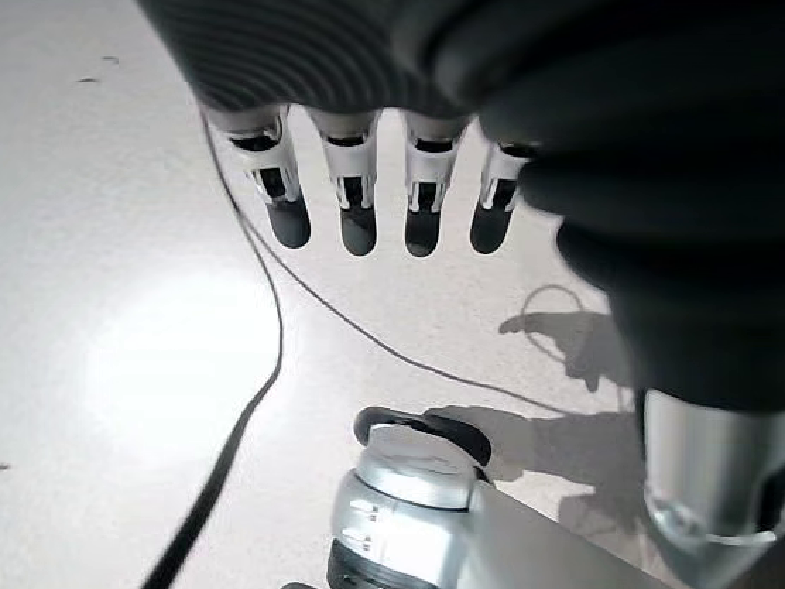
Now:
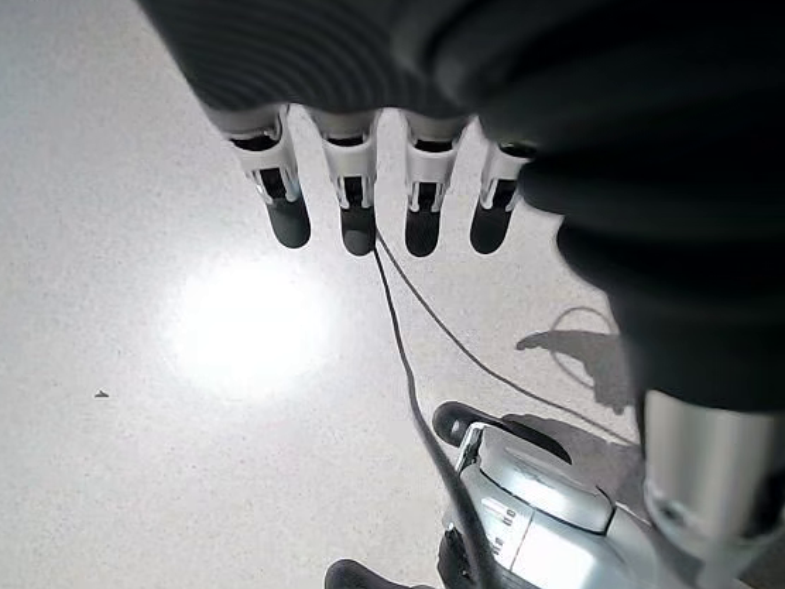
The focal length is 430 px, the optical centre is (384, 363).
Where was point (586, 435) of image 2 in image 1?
[500, 417]
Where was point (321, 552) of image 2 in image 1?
[262, 584]
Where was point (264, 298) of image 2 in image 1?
[163, 337]
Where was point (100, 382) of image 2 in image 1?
[0, 452]
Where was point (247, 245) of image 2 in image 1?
[137, 286]
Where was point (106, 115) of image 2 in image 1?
out of view
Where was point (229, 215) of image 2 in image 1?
[113, 259]
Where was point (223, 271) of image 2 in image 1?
[116, 317]
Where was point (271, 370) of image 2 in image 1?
[183, 409]
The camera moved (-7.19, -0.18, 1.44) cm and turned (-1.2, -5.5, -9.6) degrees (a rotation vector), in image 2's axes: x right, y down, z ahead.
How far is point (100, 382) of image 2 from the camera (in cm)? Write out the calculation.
Match in image 1: (0, 452)
Lens distortion: small
Corrected for the turn = (0, 452) rotated by (1.2, 5.5, 9.6) degrees = (62, 380)
Disparity in x = 62 − 100 = -38 px
Pixels from centre = 62 − 384 = -322 px
Depth = (focal length × move right − pixels from centre × move ahead) ÷ disparity = (430 × (-7.19) − (-322) × 1.44) ÷ (-38) = (-3091.7 − (-463.68)) ÷ (-38) = -2628.02 ÷ (-38) = 69.2 cm
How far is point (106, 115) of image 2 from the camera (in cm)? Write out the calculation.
Match in image 1: out of view, so can't triangulate
Depth by eye ≈ 70.8 cm
